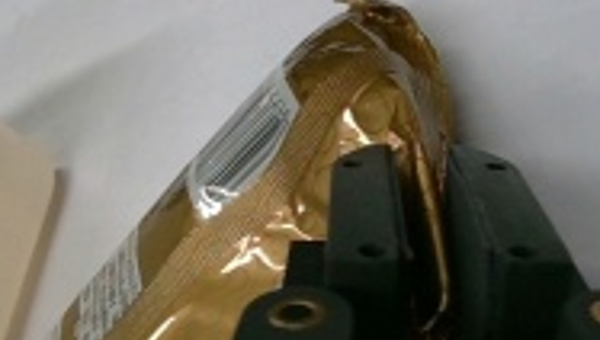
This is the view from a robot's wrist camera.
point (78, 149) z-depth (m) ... 0.27
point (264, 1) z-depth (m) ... 0.21
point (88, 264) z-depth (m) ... 0.22
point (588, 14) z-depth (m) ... 0.13
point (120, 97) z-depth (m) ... 0.26
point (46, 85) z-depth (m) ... 0.32
